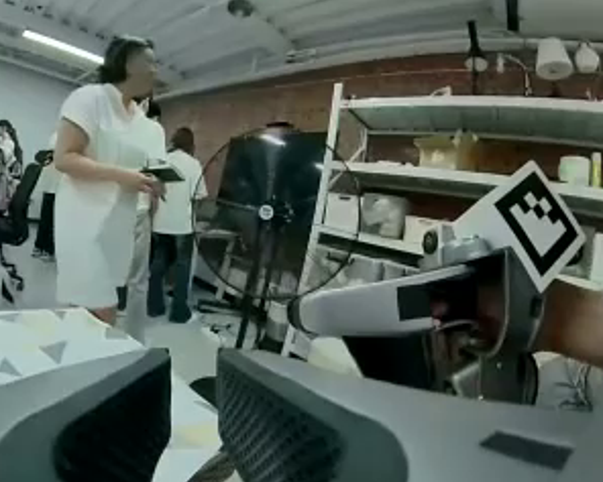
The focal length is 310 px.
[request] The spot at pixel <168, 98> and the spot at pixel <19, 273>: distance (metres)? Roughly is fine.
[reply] 3.39 metres
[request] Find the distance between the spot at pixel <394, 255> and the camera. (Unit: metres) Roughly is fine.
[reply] 2.13 metres
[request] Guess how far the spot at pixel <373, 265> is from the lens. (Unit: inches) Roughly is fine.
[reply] 81 inches
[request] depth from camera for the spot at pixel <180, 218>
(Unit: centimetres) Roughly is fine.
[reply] 219 centimetres
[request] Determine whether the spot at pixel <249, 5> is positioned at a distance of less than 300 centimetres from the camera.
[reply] yes
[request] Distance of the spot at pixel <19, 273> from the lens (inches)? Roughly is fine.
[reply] 82 inches
